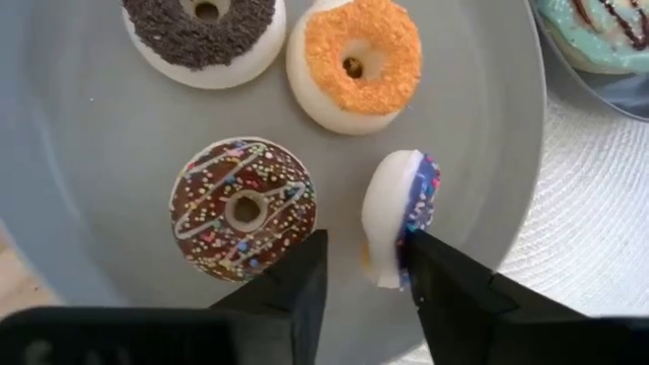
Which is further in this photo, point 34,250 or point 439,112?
point 439,112

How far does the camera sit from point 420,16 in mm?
140

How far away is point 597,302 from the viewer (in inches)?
7.72

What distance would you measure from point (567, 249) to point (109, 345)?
221mm

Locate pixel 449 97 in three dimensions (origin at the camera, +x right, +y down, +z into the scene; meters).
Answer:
(0.056, -0.041, 0.151)

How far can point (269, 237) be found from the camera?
10.5 cm

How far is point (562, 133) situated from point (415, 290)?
14.6 centimetres

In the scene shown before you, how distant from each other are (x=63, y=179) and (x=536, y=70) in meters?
0.182

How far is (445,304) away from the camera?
7.5cm

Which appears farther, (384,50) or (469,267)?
(384,50)

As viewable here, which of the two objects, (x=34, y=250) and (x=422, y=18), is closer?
(x=34, y=250)

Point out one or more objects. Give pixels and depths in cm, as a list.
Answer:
- brown sprinkled donut [241, 207]: 10.8 cm
- blue-iced sprinkled donut [400, 219]: 9.8 cm
- dark brown donut [203, 29]: 9.8 cm
- orange donut [354, 61]: 11.8 cm

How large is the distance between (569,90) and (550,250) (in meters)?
0.086

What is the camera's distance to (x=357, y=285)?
0.455 feet

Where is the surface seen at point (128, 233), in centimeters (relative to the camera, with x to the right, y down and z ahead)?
(-6.2, 1.5, 10.1)

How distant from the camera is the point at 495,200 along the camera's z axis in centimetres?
15.9

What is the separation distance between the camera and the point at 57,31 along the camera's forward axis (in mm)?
95

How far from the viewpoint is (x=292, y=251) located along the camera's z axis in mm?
83
